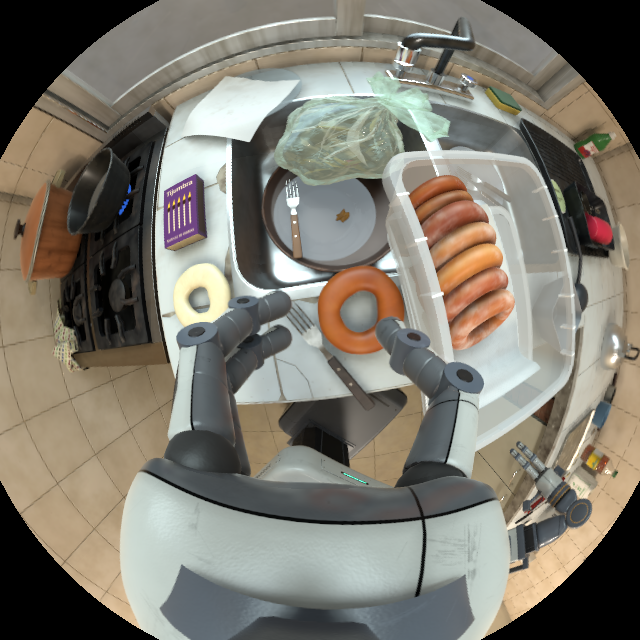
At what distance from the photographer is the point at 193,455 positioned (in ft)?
0.108

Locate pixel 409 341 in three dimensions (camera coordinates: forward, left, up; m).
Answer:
(0.098, -0.043, -0.010)

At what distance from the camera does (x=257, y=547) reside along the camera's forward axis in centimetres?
1.6

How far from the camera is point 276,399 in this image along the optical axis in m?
0.303

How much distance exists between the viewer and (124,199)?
0.260 metres

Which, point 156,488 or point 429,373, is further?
point 429,373

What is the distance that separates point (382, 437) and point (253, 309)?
57.33 inches

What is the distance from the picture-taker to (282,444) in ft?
4.203

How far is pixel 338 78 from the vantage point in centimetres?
22.9

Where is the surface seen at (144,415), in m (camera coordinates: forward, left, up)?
(0.691, 0.808, -0.440)

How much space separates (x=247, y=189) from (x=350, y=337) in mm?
321

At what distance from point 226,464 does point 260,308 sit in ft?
0.261

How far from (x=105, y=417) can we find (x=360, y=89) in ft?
4.067

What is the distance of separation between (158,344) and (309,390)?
0.935ft

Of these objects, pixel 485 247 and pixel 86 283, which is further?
pixel 86 283

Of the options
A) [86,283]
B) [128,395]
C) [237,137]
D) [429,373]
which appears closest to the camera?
[429,373]

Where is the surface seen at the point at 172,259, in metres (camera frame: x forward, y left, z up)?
(0.285, 0.241, 0.099)

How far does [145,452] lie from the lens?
0.615m

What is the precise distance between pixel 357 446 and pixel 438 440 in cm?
113.0

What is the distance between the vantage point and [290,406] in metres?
1.049

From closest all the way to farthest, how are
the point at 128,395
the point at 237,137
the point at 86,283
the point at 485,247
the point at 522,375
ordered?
the point at 485,247 < the point at 522,375 < the point at 237,137 < the point at 86,283 < the point at 128,395

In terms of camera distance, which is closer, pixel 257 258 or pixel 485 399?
pixel 485 399

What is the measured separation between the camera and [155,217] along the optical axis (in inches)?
11.68
